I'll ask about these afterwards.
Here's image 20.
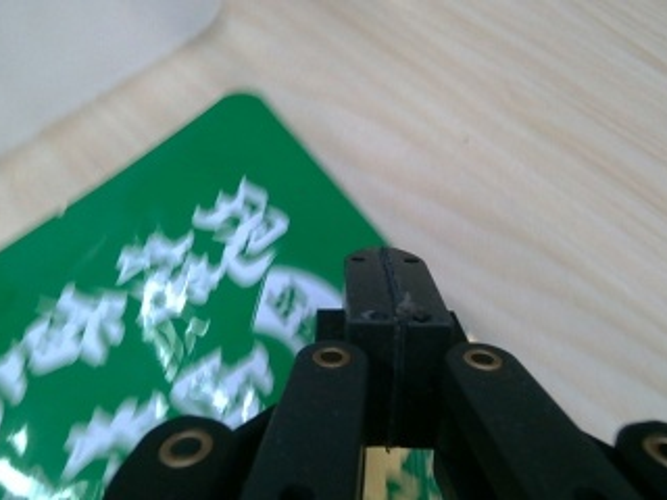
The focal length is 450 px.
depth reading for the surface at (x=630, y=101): 0.187m.
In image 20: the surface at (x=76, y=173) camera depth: 0.150m.
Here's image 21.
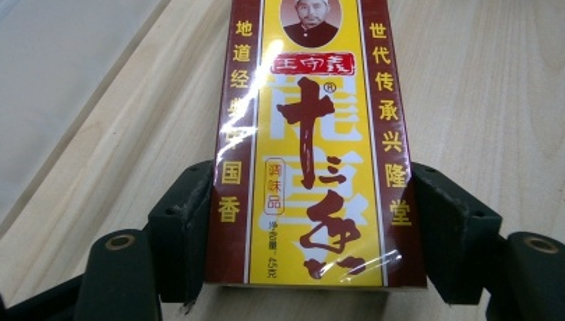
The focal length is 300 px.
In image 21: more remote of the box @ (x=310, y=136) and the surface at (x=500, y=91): The surface at (x=500, y=91).
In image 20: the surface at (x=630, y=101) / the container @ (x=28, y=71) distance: 0.237m.
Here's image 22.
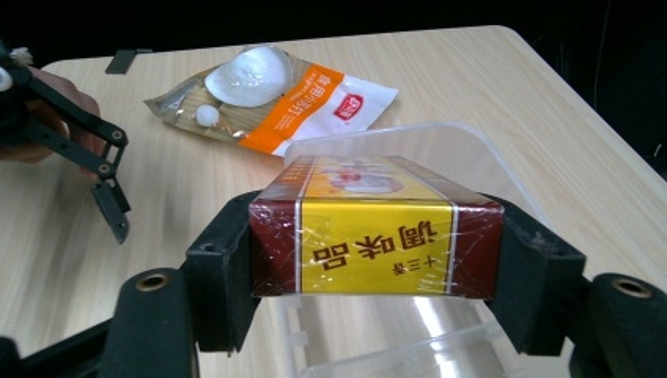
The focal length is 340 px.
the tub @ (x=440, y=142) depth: 0.231m.
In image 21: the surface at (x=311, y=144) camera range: 0.082m.
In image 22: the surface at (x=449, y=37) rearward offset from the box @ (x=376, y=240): 0.392m.
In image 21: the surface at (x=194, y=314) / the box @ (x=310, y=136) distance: 0.069m.
